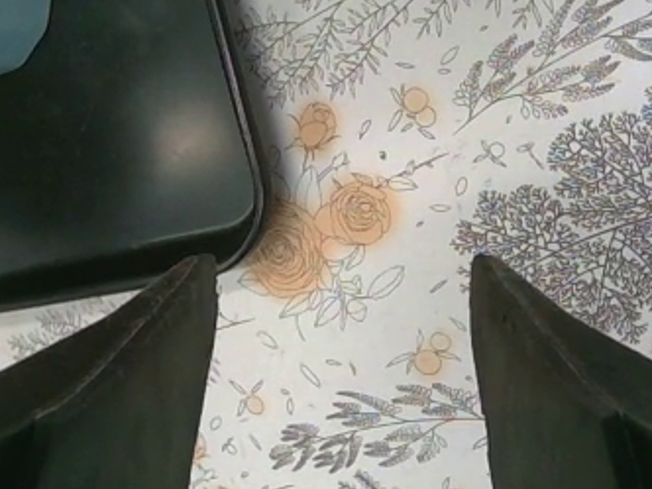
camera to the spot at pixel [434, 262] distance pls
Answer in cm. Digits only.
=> 30.8
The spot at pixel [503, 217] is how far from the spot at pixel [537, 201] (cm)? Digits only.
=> 1.4
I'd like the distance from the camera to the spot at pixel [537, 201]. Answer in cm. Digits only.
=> 28.5
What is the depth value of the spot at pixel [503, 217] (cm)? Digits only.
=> 29.1
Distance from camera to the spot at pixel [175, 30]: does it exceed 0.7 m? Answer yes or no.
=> no
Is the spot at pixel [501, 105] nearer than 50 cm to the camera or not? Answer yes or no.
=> yes
